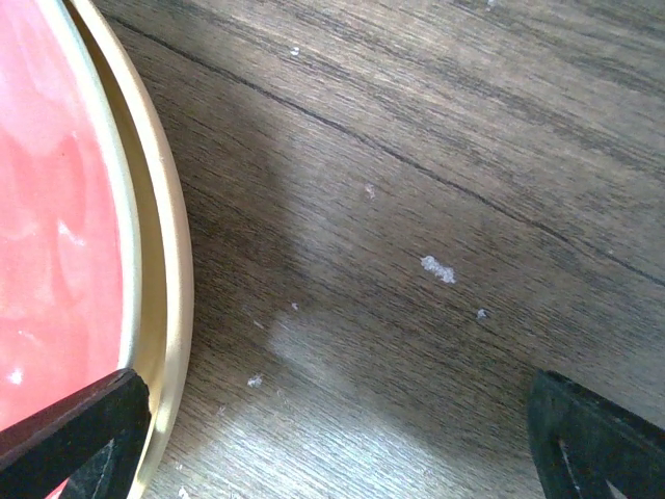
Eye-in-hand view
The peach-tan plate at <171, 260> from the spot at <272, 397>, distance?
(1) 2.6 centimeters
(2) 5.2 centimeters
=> (2)
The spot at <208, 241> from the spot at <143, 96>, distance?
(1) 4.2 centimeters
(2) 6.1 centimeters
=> (1)
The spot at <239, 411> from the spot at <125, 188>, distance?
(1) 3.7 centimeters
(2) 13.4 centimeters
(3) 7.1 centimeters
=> (3)
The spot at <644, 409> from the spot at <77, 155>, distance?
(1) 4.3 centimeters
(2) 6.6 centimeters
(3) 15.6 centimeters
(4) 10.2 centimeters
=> (3)
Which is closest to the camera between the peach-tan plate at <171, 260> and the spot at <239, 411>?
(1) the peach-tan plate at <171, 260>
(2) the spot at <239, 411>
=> (1)
